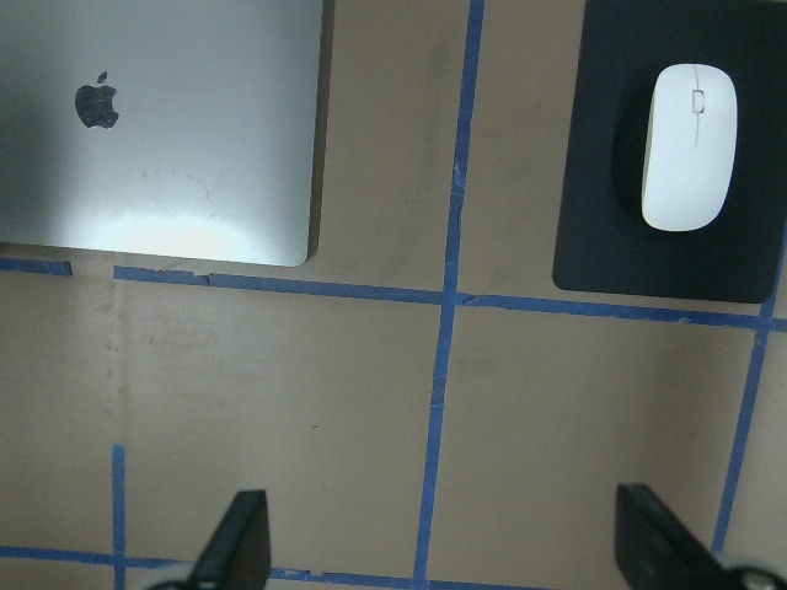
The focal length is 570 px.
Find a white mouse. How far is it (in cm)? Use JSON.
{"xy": [692, 128], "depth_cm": 37.9}
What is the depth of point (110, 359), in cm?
43.8
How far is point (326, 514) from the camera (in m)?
0.459
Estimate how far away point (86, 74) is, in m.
0.391
